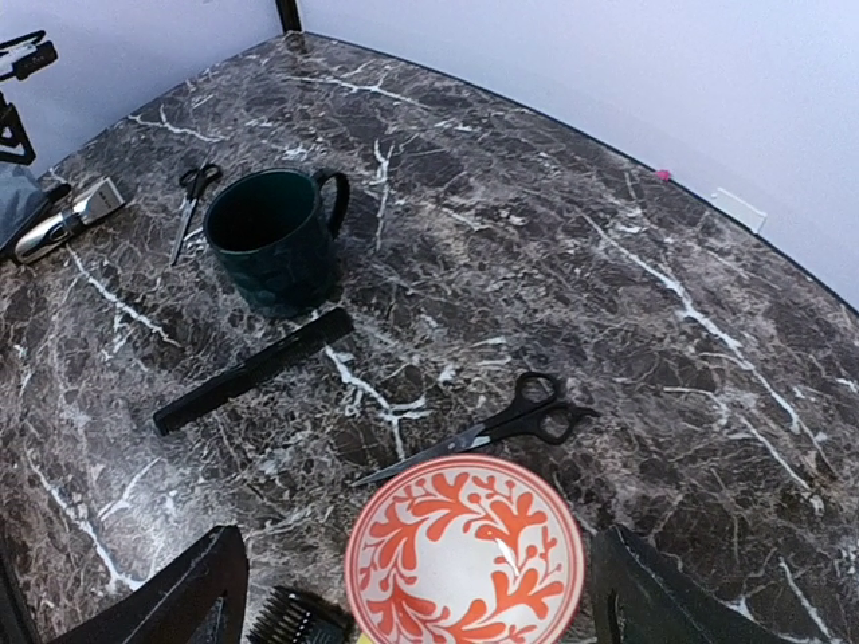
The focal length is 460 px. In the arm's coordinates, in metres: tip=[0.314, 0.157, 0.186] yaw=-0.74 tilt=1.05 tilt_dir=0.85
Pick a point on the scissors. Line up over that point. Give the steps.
Scissors: pixel (534, 412)
Where the gripper would land: (432, 584)
Error right in the picture ≈ 0.069 m
Error up in the picture ≈ 0.107 m
Picture right, in the arm's axes = (cos(yaw), sin(yaw)) = (cos(-0.74), sin(-0.74)) = (0.738, -0.674)
Picture up, in the arm's axes = (-sin(yaw), cos(yaw)) = (0.674, 0.738)
Move = error right × picture right + error up × picture up = 0.069 × (0.738, -0.674) + 0.107 × (0.674, 0.738) = (0.123, 0.032) m
Goal = tip + move = (0.314, 0.157) + (0.123, 0.032) = (0.437, 0.189) m
Distance to move = √(0.123² + 0.032²) = 0.127 m
Already lined up (within 0.02 m)? 0.127 ≥ 0.02, so no
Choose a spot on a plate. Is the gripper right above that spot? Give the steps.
Plate: pixel (466, 553)
Where the gripper would land: (432, 584)
Error right in the picture ≈ 0.019 m
Error up in the picture ≈ 0.018 m
Picture right, in the arm's axes = (cos(yaw), sin(yaw)) = (cos(-0.74), sin(-0.74)) = (0.738, -0.674)
Picture up, in the arm's axes = (-sin(yaw), cos(yaw)) = (0.674, 0.738)
Move = error right × picture right + error up × picture up = 0.019 × (0.738, -0.674) + 0.018 × (0.674, 0.738) = (0.026, 0.000) m
Goal = tip + move = (0.314, 0.157) + (0.026, 0.000) = (0.340, 0.157) m
Distance to move = √(0.026² + 0.000²) = 0.026 m
Lined up (within 0.02 m)? 0.026 ≥ 0.02, so no
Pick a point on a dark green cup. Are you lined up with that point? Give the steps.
Dark green cup: pixel (266, 227)
Where the gripper would land: (432, 584)
Error right in the picture ≈ -0.131 m
Error up in the picture ≈ 0.261 m
Picture right, in the arm's axes = (cos(yaw), sin(yaw)) = (cos(-0.74), sin(-0.74)) = (0.738, -0.674)
Picture up, in the arm's axes = (-sin(yaw), cos(yaw)) = (0.674, 0.738)
Move = error right × picture right + error up × picture up = -0.131 × (0.738, -0.674) + 0.261 × (0.674, 0.738) = (0.079, 0.281) m
Goal = tip + move = (0.314, 0.157) + (0.079, 0.281) = (0.393, 0.438) m
Distance to move = √(0.079² + 0.281²) = 0.292 m
Lined up (within 0.02 m)? 0.292 ≥ 0.02, so no
